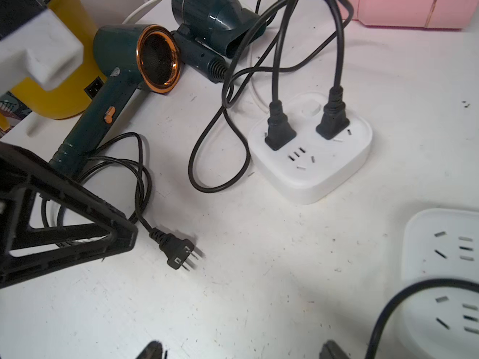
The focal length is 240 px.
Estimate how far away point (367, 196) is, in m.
0.223
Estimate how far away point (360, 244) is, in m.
0.206
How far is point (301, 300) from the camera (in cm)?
19.8
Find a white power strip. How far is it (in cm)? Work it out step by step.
Pixel: (312, 165)
Opposite edges: (287, 115), (343, 181)
Size in pixels = sqrt((343 - 287)^2 + (181 - 115)^2) = 87 px
Real size: about 8.4 cm
Depth = focal length * real size / size in pixels = 240 * 8.4 / 87 = 23.2 cm
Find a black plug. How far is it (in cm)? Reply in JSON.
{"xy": [333, 122], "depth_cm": 21.4}
